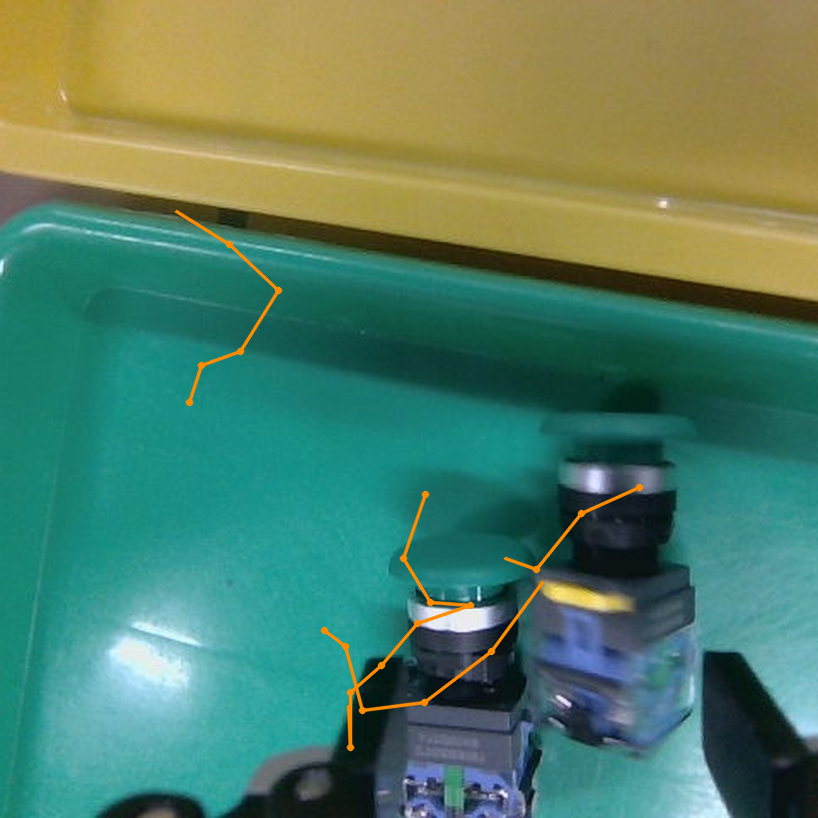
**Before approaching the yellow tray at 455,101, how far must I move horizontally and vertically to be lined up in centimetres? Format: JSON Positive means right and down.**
{"right_cm": -2.3, "down_cm": -13.8}

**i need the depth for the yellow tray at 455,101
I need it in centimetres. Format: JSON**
{"estimate_cm": 23.0}

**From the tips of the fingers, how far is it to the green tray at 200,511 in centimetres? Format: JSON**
{"estimate_cm": 13.9}

